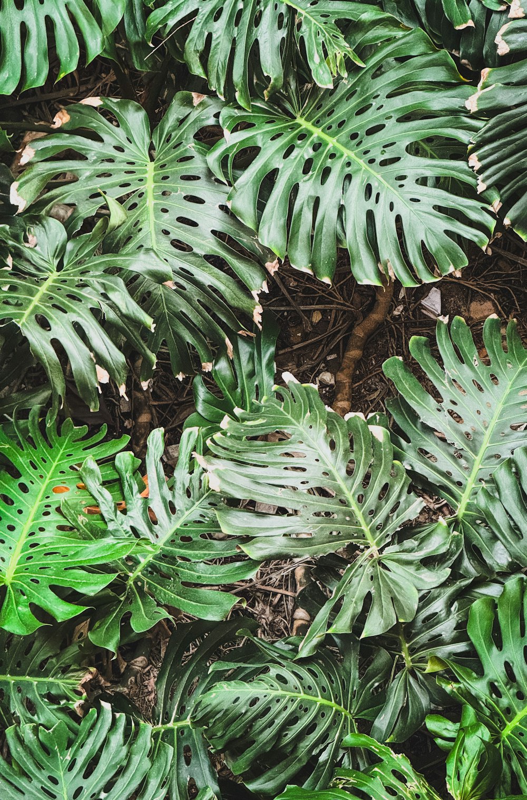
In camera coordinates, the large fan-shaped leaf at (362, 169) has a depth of 1.6 m.
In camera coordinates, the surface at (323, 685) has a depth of 1.5 m.
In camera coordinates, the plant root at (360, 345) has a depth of 2.0 m.
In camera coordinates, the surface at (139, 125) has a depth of 1.7 m.
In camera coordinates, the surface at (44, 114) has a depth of 2.1 m.
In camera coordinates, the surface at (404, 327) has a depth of 2.0 m.
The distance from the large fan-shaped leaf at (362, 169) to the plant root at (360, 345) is 0.5 m.
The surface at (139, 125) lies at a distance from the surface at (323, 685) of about 1.1 m.
